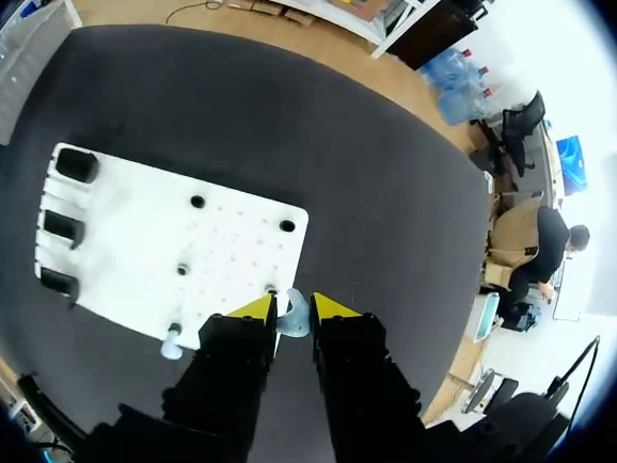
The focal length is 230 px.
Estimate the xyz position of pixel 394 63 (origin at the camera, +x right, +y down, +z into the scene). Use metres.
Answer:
(0.644, -1.204, 1.216)

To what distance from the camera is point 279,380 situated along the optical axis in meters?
0.21

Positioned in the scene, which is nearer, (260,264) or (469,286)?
(260,264)

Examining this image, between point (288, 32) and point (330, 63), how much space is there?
1.096ft

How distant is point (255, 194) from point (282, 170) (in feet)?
0.11

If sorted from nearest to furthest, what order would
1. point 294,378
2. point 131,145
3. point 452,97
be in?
point 131,145 < point 294,378 < point 452,97

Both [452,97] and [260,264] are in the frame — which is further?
[452,97]

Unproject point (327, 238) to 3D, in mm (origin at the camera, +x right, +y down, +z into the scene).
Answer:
(18, 7, 222)

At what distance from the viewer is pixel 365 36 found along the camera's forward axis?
999 mm

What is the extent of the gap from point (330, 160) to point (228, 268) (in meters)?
0.14

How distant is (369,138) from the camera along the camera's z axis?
23.8cm

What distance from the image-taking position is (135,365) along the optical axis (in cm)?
15.5

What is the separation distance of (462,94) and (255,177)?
1792 millimetres

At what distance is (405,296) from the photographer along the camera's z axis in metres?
0.26

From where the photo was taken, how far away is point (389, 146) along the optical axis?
248mm

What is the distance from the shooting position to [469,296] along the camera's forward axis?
0.32 m

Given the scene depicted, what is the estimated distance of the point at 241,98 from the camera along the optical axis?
18.9 cm
